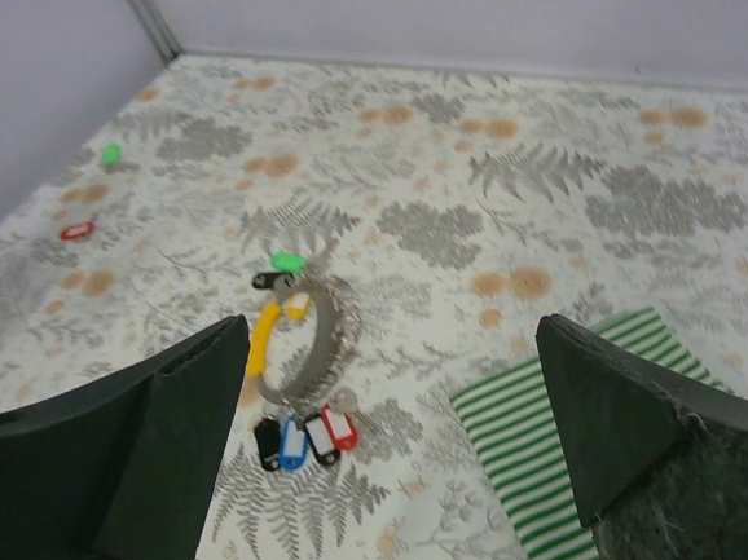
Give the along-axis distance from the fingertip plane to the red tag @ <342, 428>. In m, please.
0.088 metres
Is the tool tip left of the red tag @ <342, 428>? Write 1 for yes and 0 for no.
0
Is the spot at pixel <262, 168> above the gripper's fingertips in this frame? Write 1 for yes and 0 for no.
1
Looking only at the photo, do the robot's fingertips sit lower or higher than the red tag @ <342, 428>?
higher
